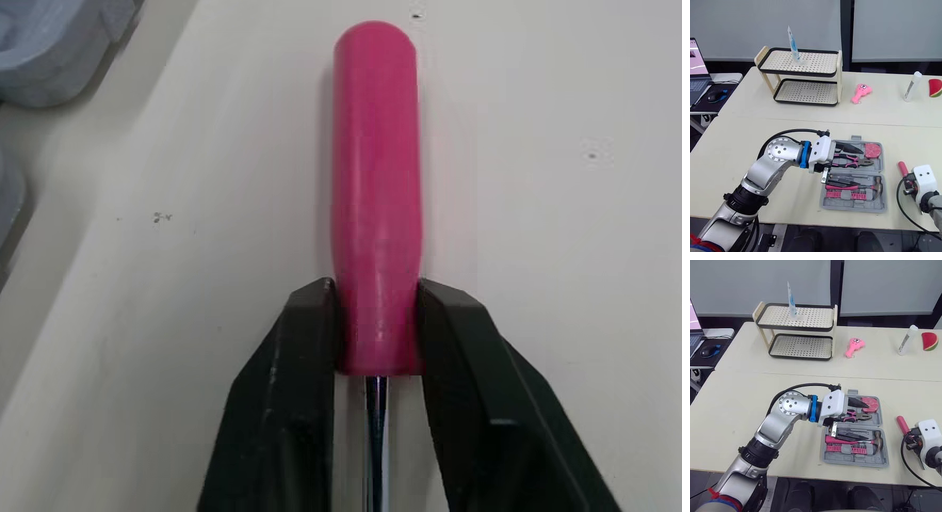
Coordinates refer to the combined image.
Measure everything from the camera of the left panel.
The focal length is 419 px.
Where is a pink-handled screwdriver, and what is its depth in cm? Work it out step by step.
Pixel: (373, 160)
Opposite edges: (334, 266), (418, 266)
Size in the image = 418 - 334 = 84 px
True size ≈ 1.9 cm
Depth = focal length * true size / size in the image = 419 * 1.9 / 84 = 9.5 cm
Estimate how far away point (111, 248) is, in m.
0.100
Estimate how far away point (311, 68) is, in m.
0.118
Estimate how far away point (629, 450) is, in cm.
9.5
